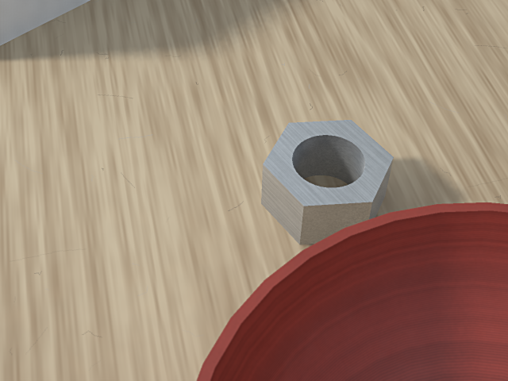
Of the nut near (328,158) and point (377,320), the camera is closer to point (377,320).
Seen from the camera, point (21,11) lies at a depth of 33.2 centimetres.
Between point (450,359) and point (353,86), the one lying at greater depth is point (353,86).
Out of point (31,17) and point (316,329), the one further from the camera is point (31,17).
